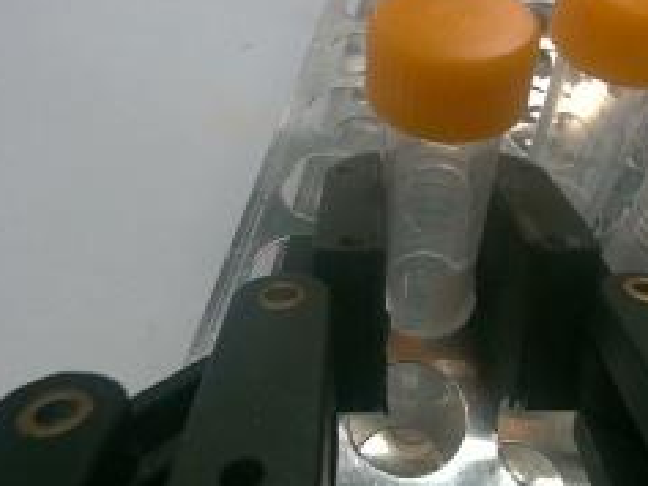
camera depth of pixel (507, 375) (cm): 8.5
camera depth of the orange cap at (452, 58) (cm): 5.6
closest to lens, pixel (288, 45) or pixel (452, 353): pixel (452, 353)
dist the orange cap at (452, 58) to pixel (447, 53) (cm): 0.1
